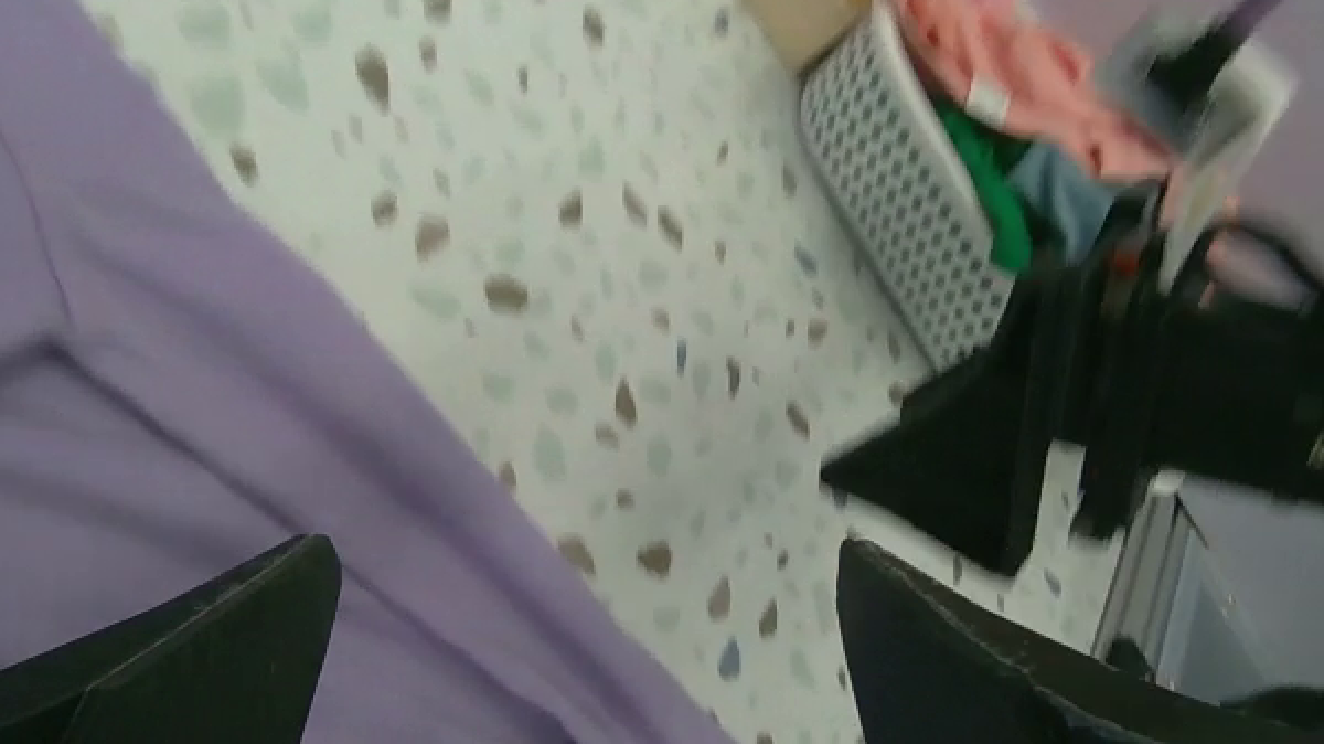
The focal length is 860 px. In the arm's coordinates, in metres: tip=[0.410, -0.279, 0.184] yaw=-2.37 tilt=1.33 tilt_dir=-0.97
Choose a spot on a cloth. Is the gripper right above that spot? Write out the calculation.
Cloth: pixel (148, 398)
Spot straight below the gripper: (312, 670)
Error right in the picture ≈ -0.063 m
Error up in the picture ≈ 0.074 m
Picture right, in the arm's axes = (cos(yaw), sin(yaw)) = (cos(-2.37), sin(-2.37)) = (-0.717, -0.697)
Picture up, in the arm's axes = (-sin(yaw), cos(yaw)) = (0.697, -0.717)
Move = error right × picture right + error up × picture up = -0.063 × (-0.717, -0.697) + 0.074 × (0.697, -0.717) = (0.097, -0.009) m
Goal = tip + move = (0.410, -0.279) + (0.097, -0.009) = (0.507, -0.288) m
Length of the move = √(0.097² + (-0.009)²) = 0.097 m
Lined up (within 0.02 m)? 0.097 ≥ 0.02, so no
